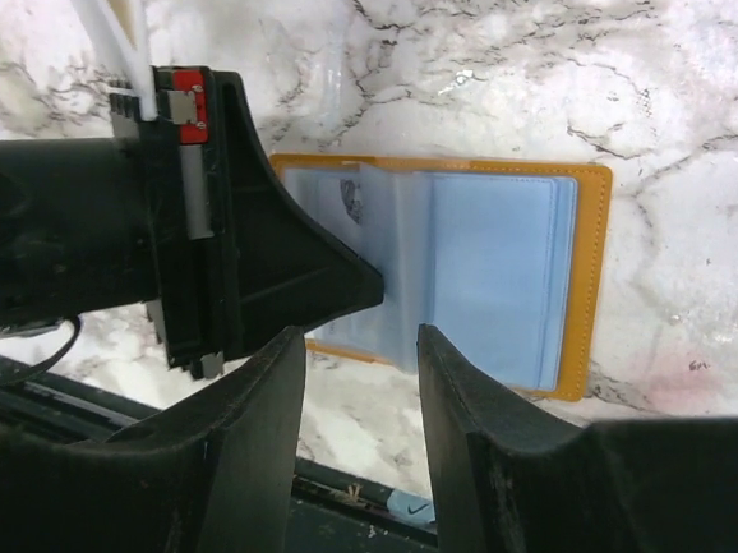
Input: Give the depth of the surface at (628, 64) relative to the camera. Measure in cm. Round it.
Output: approx. 19 centimetres
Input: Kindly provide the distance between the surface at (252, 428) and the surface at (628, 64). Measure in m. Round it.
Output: approx. 0.19 metres
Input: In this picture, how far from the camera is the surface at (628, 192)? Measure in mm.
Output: approx. 199 millimetres
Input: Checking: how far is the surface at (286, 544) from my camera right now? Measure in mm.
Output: approx. 322 millimetres
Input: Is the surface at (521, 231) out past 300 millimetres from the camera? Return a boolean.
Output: false
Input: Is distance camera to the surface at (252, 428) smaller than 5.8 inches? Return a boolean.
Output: true
